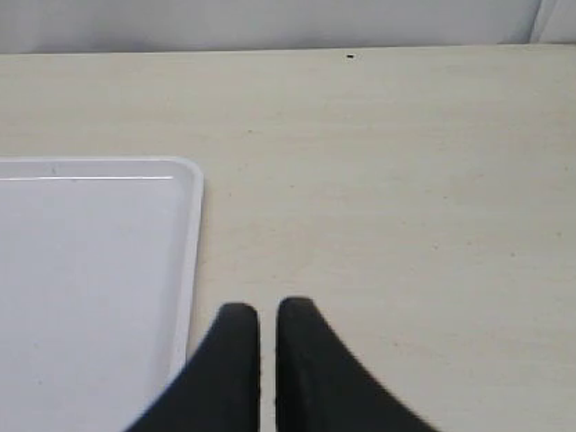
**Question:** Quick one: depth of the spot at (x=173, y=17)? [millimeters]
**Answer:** 671 millimeters

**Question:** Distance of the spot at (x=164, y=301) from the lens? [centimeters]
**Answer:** 39.7 centimeters

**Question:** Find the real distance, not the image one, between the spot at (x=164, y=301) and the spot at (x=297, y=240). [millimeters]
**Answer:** 98 millimeters

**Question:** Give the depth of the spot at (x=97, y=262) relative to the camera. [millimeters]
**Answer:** 422 millimeters

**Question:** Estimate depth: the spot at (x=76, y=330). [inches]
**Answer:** 14.8 inches

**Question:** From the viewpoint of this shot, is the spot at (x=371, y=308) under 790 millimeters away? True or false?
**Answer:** True

